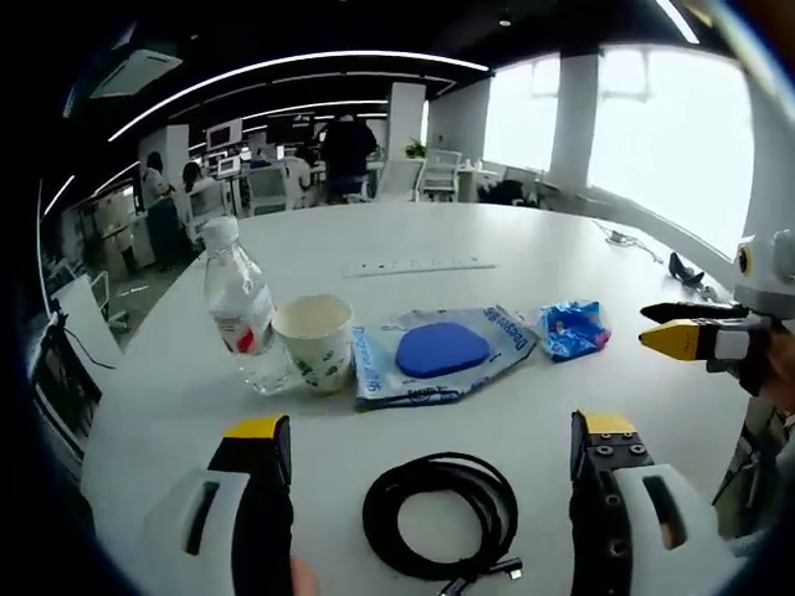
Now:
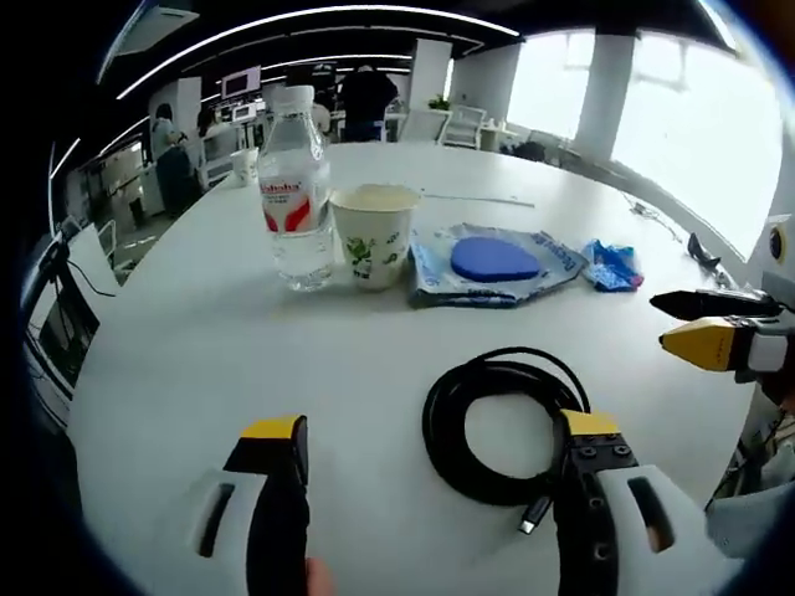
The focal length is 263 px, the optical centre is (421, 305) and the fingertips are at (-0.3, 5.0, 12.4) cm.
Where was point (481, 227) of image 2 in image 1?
[431, 313]
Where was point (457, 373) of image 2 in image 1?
[393, 474]
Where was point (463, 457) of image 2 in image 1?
[398, 546]
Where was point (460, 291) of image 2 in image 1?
[400, 393]
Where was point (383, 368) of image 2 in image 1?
[330, 469]
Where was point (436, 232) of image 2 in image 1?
[384, 325]
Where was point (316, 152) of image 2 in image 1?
[247, 285]
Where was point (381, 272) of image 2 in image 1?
[327, 381]
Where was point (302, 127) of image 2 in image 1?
[233, 262]
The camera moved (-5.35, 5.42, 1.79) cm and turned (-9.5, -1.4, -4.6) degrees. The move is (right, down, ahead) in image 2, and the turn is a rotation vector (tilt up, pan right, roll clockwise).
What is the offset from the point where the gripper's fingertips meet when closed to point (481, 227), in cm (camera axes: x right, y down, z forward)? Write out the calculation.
Match in image 1: (431, 313)
Lens distortion: too large to triangulate
Estimated depth ≈ 32.6 cm
Right of the camera ≈ 7.8 cm
Down from the camera ≈ -10.1 cm
From the fingertips = (right, down, depth) - fingertips = (7.8, -10.1, 32.6) - (-0.3, 5.0, 12.4) = (8.1, -15.1, 20.2) cm
Would the fingertips close on that exact spot? no
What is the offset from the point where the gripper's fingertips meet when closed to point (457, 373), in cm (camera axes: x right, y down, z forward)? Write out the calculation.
Match in image 1: (393, 474)
Lens distortion: too large to triangulate
Estimated depth ≈ 17.6 cm
Right of the camera = (x - centre x) × depth / focal length = (457 - 421) × 17.6 / 263 = 2.4 cm
Down from the camera = (y - centre y) × depth / focal length = (373 - 305) × 17.6 / 263 = 4.6 cm
From the fingertips = (right, down, depth) - fingertips = (2.4, 4.6, 17.6) - (-0.3, 5.0, 12.4) = (2.7, -0.4, 5.2) cm
Would the fingertips close on that exact spot? no
